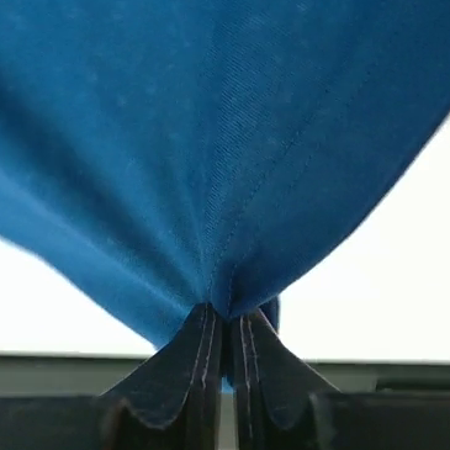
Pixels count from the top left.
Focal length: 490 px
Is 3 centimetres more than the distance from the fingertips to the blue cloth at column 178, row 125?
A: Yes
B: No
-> B
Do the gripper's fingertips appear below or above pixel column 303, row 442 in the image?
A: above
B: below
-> A
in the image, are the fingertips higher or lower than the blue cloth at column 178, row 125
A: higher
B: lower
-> B
